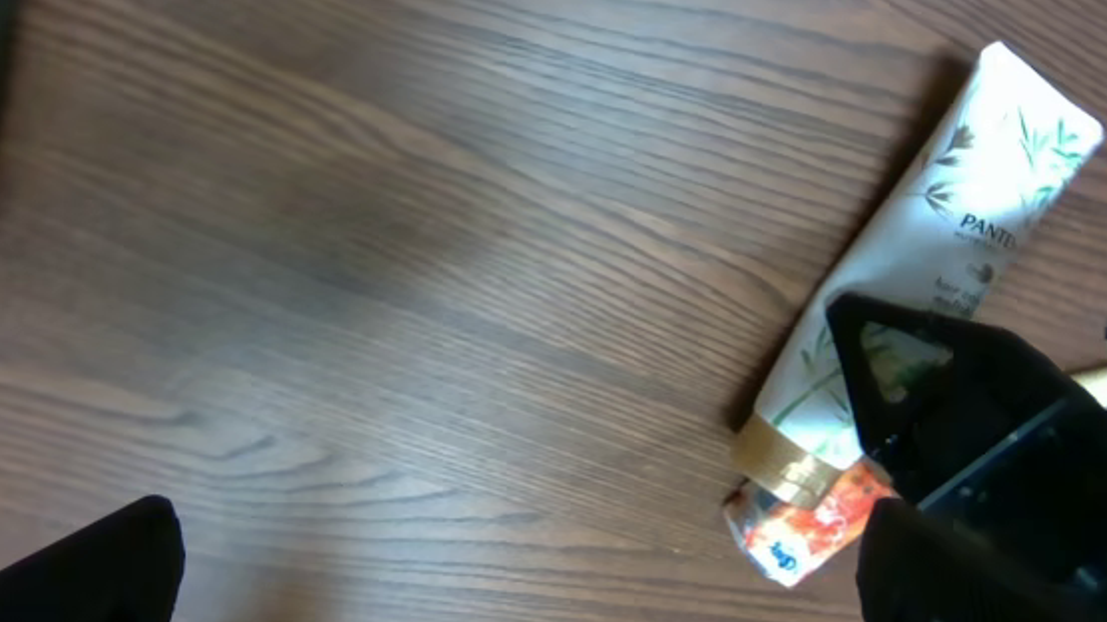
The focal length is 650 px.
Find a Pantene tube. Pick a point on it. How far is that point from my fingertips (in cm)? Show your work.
Where the fingertips would meet: pixel (501, 533), depth ≈ 9.5 cm
Pantene tube: pixel (934, 250), depth ≈ 28.1 cm
Ahead = object depth - fingertip depth = 28.1 - 9.5 = 18.6 cm
Right of the fingertips ≈ 18.7 cm
Down from the fingertips ≈ -5.8 cm
Distance = √(ahead² + right² + down²) = √(18.6² + 18.7² + (-5.8)²) = 27.0 cm
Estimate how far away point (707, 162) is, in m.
0.288
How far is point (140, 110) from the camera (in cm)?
25.7
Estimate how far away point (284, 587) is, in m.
0.342
